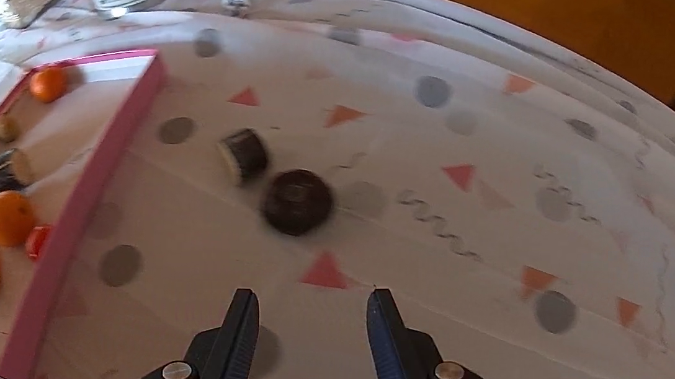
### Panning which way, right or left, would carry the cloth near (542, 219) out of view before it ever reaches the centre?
left

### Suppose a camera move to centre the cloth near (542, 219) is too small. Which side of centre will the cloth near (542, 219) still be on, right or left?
right

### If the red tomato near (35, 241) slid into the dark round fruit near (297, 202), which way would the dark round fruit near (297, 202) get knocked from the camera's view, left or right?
right

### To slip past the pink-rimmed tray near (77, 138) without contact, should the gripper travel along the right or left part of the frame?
right

